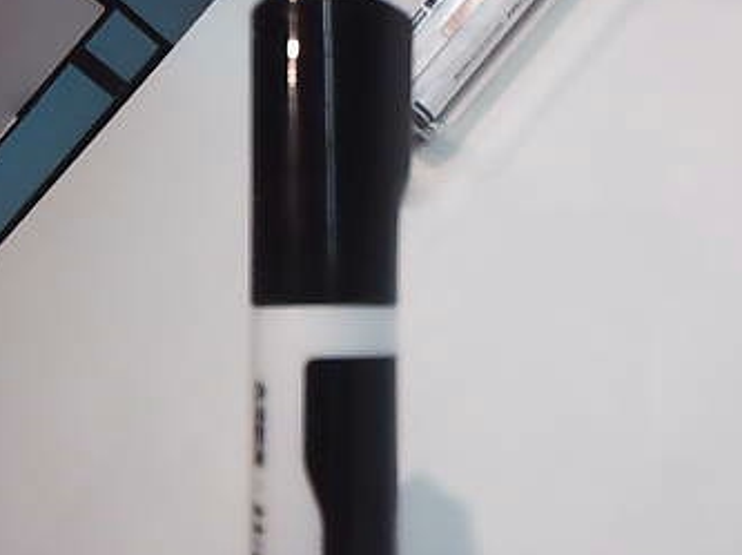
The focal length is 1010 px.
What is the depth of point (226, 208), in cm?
50.1
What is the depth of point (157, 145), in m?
0.63
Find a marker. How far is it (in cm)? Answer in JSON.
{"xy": [330, 47], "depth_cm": 9.6}
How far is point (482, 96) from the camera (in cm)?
39.5
